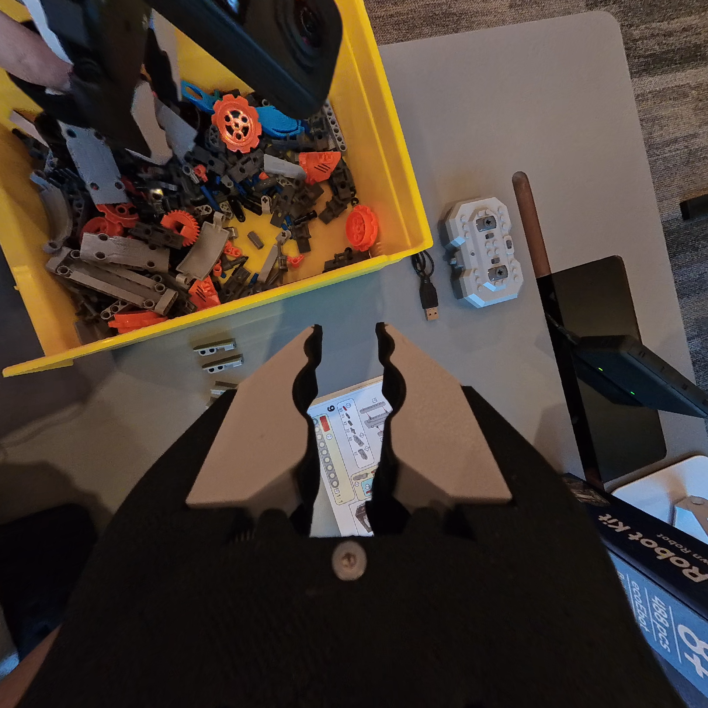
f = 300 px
Input: Camera-to-spot at pixel 129,253 range? [centimetres] Answer in JSON.
Output: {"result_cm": 23.8}
Input: How much more remote from the camera is the spot at pixel 570,77 than the spot at pixel 475,427? [centimetres] Answer in JSON.
Output: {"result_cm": 25.2}
Input: How far is it from the spot at pixel 475,427 over to the spot at pixel 570,77? [centimetres] Answer in JSON.
Output: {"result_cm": 46.4}
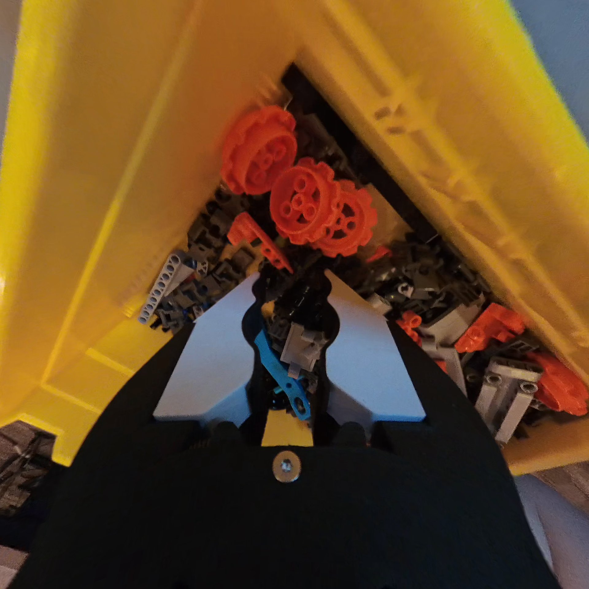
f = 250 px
Input: Camera-to-spot at pixel 134,235 range? [centimetres] Answer in JSON.
Output: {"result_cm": 10.4}
Input: How far is it from the spot at pixel 134,235 over to the spot at pixel 1,436? [centimetres] Answer in JSON.
Output: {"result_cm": 350.3}
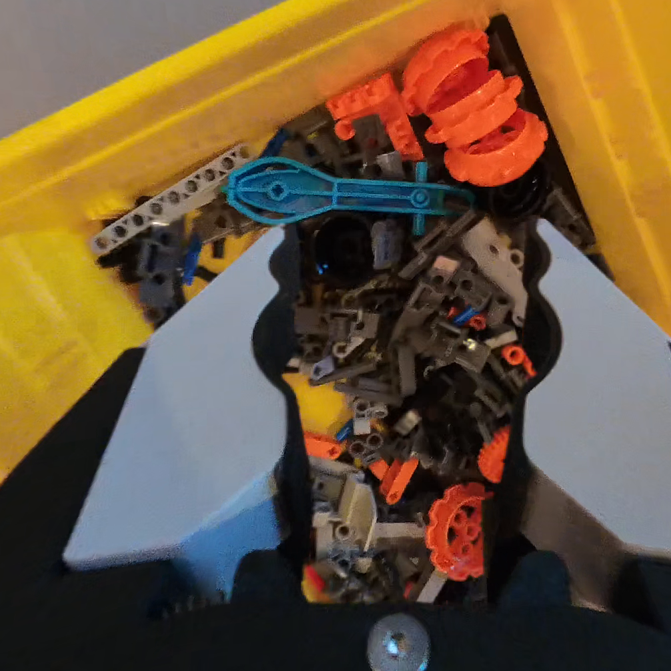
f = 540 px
Input: Camera-to-spot at pixel 391,637 range? [centimetres] Answer in JSON.
Output: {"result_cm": 5.6}
Input: How far is it from the spot at pixel 453,503 over to the spot at pixel 323,463? [centimetres] Answer in JSON.
Output: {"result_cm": 6.1}
